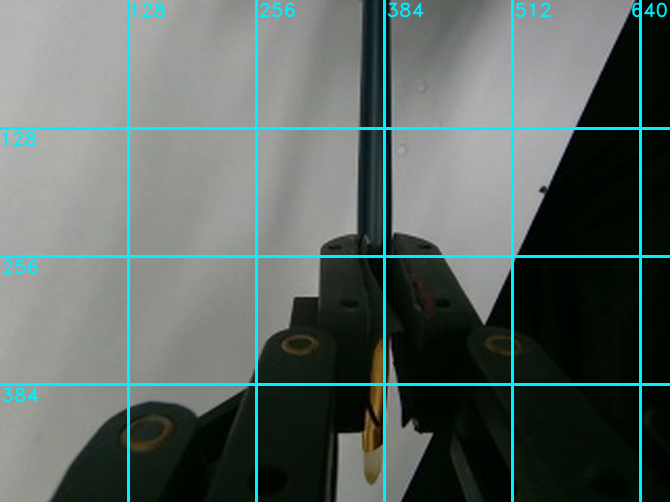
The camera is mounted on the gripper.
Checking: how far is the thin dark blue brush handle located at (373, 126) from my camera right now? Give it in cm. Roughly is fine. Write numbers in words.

nine centimetres

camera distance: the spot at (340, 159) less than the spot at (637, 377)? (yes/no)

yes

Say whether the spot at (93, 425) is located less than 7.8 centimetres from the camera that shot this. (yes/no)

no

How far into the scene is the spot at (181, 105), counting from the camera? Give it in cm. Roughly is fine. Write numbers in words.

fifteen centimetres

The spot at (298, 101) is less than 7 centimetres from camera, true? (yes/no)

no

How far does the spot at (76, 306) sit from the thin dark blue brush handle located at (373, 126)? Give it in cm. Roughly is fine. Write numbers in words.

thirteen centimetres

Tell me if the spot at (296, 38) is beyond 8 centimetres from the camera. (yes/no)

yes

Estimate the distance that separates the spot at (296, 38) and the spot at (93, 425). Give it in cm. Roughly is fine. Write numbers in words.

fifteen centimetres

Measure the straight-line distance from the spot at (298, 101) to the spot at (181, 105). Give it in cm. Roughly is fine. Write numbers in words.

four centimetres

